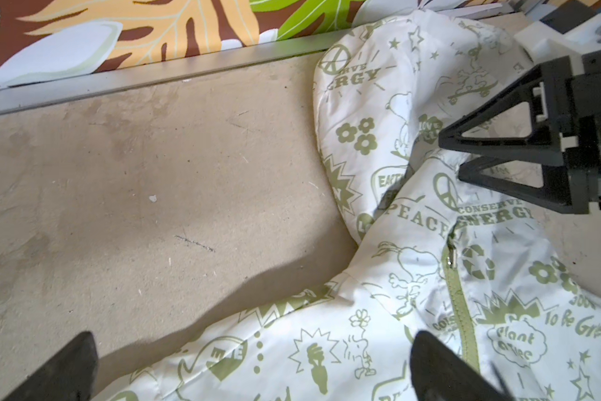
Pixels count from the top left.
In gripper terms, how much left/right and up/down until the tool tip points at the cloth at column 289, row 380? Answer in a sentence. Before approaching the cloth at column 289, row 380, the arm must first move 2.2 cm to the right and 11.2 cm down.
How far to go forward till I'm level with the cloth at column 289, row 380? Answer in a sentence. The approach-axis offset between the TCP and the cloth at column 289, row 380 is 6.0 cm.
